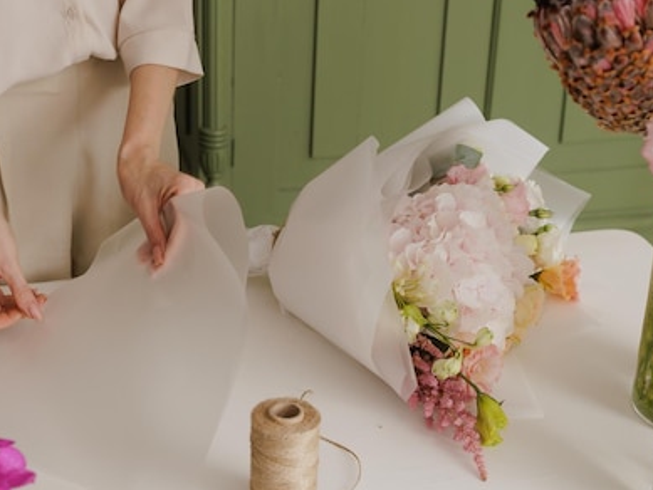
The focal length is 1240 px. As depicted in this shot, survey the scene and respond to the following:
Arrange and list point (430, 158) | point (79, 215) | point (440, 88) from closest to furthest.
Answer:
point (430, 158) < point (79, 215) < point (440, 88)

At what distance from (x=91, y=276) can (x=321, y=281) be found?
0.93 ft

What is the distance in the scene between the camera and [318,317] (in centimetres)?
136

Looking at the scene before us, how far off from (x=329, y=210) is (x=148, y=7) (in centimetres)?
53

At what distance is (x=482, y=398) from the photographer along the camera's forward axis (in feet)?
4.06

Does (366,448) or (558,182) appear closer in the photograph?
(366,448)

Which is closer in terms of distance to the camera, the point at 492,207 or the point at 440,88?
the point at 492,207

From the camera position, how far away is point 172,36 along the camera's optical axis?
1700 millimetres

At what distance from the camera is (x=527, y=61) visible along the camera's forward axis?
2893 millimetres

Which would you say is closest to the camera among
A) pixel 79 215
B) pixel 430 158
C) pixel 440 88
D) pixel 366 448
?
pixel 366 448

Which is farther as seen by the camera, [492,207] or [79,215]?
[79,215]

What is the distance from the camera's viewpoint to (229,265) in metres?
1.31

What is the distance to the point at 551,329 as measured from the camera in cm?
147

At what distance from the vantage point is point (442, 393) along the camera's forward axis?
1.26 m

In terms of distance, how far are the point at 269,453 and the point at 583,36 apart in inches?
17.3

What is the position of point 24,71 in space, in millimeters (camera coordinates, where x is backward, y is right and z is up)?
(-1650, -405, 234)

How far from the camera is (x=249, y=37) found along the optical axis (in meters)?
2.67

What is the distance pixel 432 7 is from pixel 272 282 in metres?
1.48

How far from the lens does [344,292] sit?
131 cm

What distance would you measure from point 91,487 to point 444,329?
39 cm

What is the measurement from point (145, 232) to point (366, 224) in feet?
1.00

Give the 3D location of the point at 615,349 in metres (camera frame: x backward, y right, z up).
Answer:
(-1.44, 0.33, -0.12)

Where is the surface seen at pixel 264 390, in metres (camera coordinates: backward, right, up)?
(-1.32, -0.07, -0.15)
